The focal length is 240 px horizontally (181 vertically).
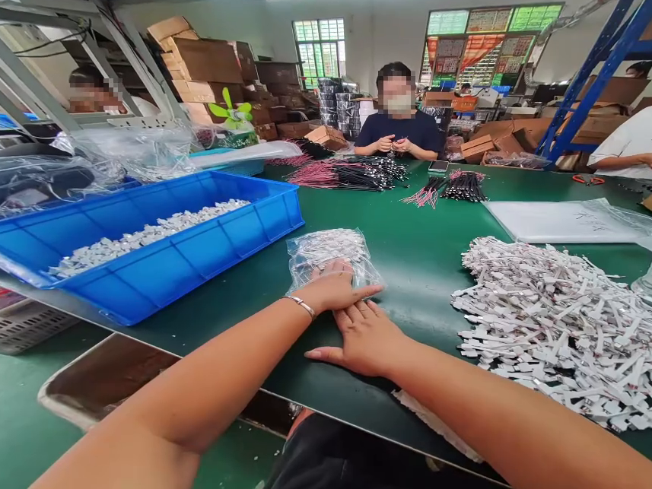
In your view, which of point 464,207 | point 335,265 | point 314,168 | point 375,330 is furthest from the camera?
point 314,168

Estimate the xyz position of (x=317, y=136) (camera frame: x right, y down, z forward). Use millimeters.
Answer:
(-76, -1563, 2588)

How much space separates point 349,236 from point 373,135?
37.83 inches

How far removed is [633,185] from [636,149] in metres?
0.23

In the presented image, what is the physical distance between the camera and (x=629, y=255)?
45.3 cm

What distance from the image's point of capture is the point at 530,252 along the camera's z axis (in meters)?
0.34

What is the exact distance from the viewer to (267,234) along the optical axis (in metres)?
0.56

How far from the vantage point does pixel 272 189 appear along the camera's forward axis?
0.60 m

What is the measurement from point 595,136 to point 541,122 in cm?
277.7

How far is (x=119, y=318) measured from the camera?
1.363 feet

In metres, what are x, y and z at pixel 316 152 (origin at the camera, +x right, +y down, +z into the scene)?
(-0.039, -0.607, 1.184)

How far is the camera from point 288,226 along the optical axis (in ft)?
1.96

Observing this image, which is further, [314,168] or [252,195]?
[314,168]

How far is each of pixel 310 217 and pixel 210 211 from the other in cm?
23.8

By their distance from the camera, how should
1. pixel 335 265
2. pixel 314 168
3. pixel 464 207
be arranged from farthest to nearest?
pixel 314 168
pixel 464 207
pixel 335 265

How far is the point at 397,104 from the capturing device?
946mm

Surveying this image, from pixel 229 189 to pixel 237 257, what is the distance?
0.30 m

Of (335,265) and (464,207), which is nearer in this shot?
(335,265)

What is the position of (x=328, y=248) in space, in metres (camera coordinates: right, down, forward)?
(0.008, 0.011, 0.494)

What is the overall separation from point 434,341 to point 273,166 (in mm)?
1109

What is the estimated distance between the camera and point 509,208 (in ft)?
1.93

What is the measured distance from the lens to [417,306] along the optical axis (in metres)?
0.65

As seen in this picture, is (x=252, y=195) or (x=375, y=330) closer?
(x=375, y=330)
